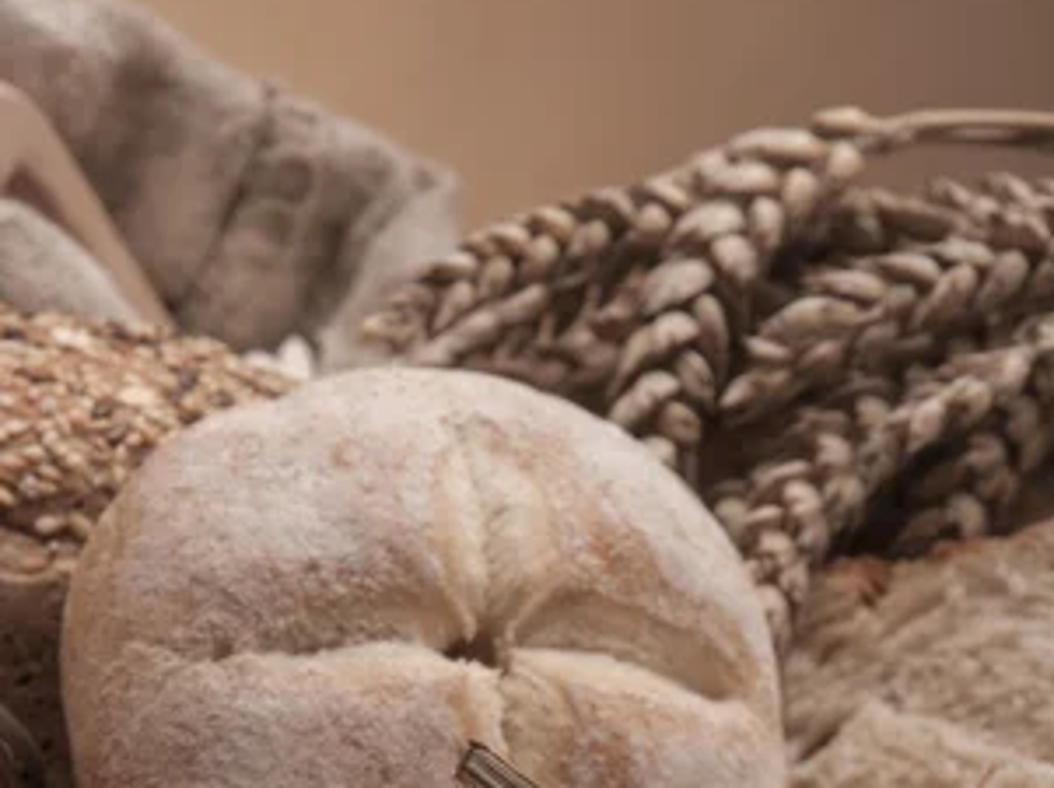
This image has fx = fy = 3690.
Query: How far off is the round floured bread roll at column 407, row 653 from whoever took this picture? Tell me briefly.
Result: Maybe 20.9 inches.
